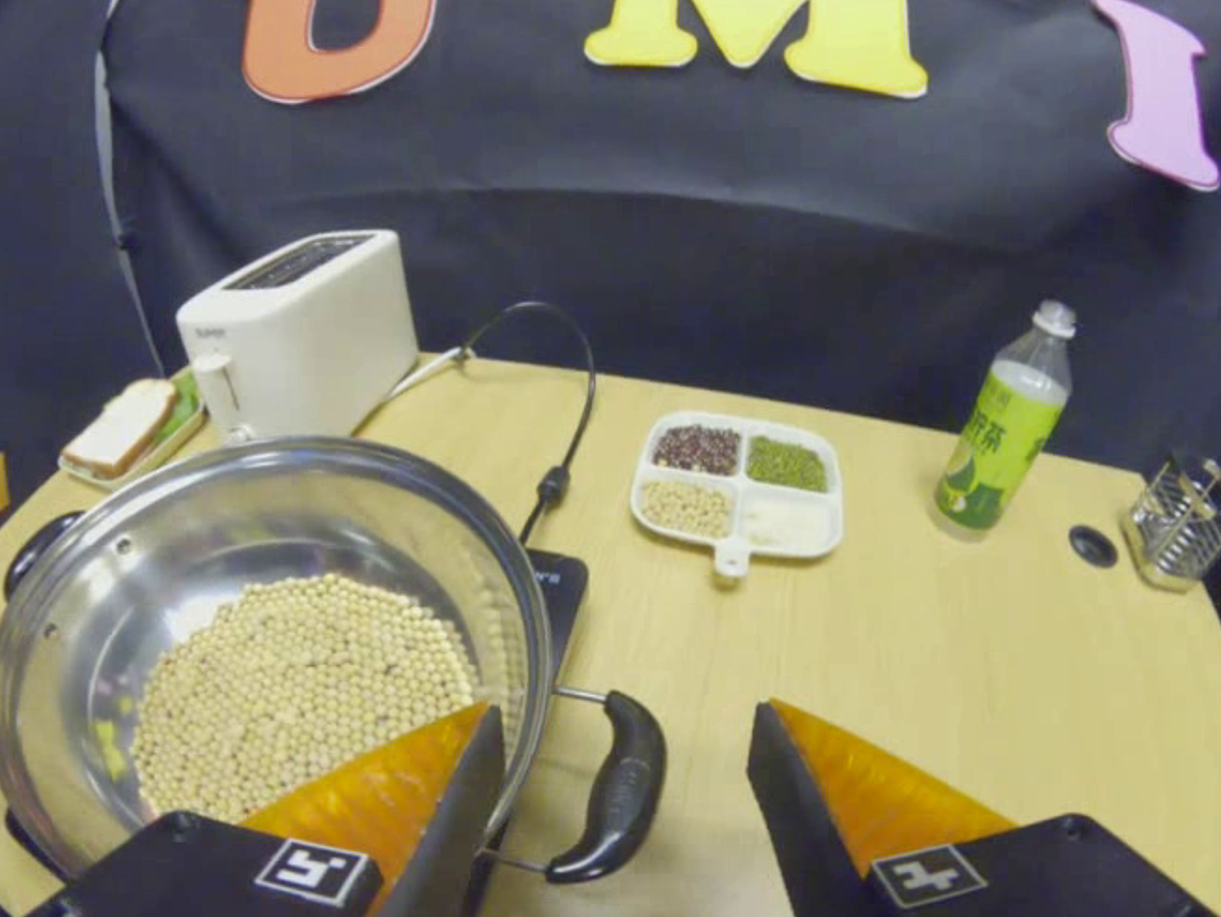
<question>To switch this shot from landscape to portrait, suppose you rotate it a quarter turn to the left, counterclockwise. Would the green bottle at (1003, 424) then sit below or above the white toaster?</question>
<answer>Above.</answer>
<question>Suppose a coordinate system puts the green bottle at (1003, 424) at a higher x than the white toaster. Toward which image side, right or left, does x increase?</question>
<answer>Right.</answer>
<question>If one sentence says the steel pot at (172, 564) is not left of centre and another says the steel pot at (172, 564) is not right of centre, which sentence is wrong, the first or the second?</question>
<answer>The first.</answer>
